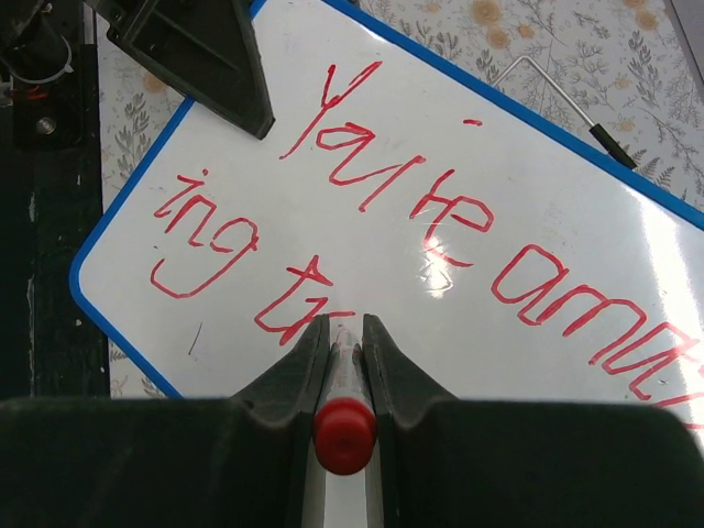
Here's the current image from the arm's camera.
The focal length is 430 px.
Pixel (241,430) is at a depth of 1.6 in.
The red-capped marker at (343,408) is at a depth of 2.7 in.
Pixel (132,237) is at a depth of 9.1 in.
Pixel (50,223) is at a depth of 17.0 in.
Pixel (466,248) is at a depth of 7.6 in.
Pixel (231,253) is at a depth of 8.7 in.
